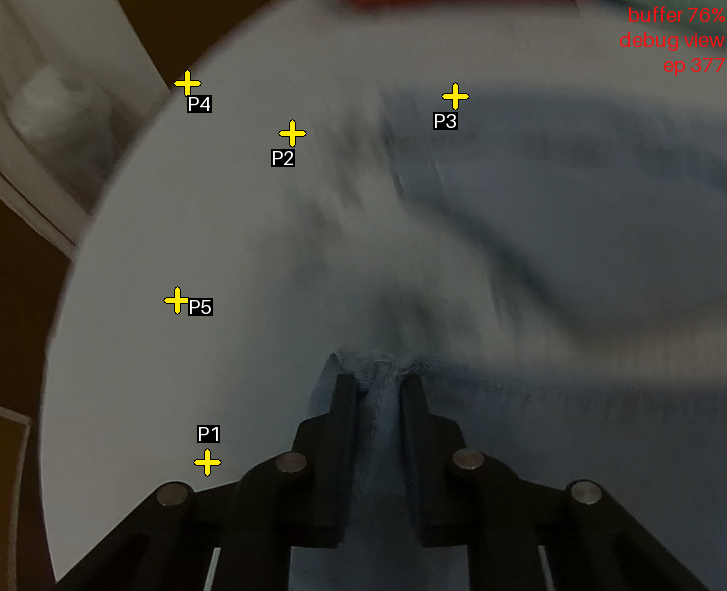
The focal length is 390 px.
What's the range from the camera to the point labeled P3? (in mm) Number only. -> 232
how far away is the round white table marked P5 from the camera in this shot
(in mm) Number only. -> 201
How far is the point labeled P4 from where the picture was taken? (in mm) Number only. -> 316
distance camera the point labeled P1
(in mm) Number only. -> 159
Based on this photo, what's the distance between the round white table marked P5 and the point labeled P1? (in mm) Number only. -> 91
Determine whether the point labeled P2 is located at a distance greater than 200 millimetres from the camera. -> yes
